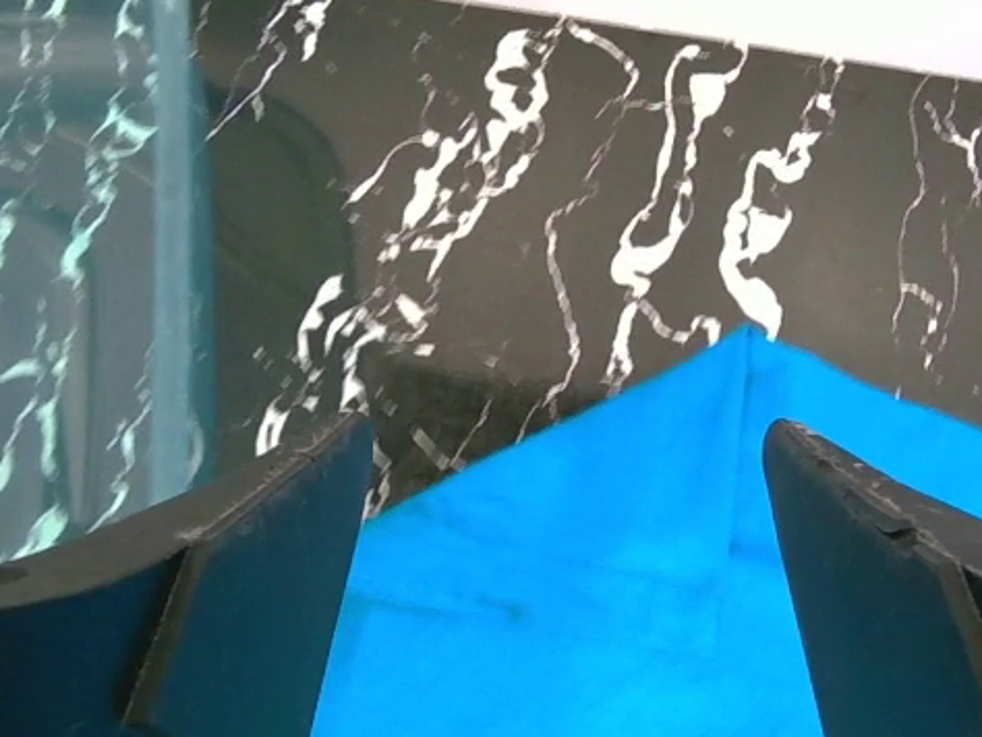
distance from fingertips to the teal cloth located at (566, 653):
14.7 cm
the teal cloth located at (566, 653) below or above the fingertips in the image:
below
